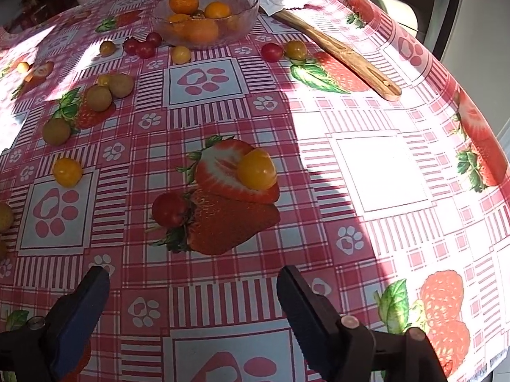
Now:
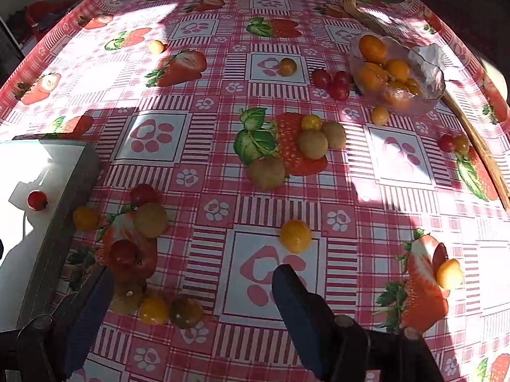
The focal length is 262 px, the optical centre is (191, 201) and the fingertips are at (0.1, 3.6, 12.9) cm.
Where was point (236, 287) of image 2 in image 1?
[29, 226]
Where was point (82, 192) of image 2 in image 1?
out of view
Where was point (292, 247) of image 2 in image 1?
[66, 183]
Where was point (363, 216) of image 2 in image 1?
[140, 141]
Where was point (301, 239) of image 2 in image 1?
[65, 172]
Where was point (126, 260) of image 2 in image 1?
out of view
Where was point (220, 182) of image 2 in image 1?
[33, 152]
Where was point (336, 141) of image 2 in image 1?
[118, 88]
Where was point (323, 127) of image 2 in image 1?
[109, 82]
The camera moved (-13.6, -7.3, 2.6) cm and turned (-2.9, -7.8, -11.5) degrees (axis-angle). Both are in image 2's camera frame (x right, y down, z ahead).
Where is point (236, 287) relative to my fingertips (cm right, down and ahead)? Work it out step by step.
Match in image 1: (29, 226)
Lens distortion: too large to triangulate
Depth by eye ≈ 17.1 cm
Right of the camera ≈ 3.1 cm
Down from the camera ≈ 5.9 cm
Offset = (right, down, depth) - fingertips = (3.1, 5.9, 17.1) - (0.1, 3.6, 12.9) = (3.0, 2.3, 4.2) cm
Would closing now pinch that exact spot? no
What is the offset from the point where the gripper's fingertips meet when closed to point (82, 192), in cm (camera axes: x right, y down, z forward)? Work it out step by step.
Match in image 1: out of view, so can't triangulate
Depth by eye ≈ 22.2 cm
Right of the camera ≈ -9.9 cm
Down from the camera ≈ -0.9 cm
Offset = (right, down, depth) - fingertips = (-9.9, -0.9, 22.2) - (0.1, 3.6, 12.9) = (-10.0, -4.5, 9.3) cm
Would closing now pinch that exact spot? no
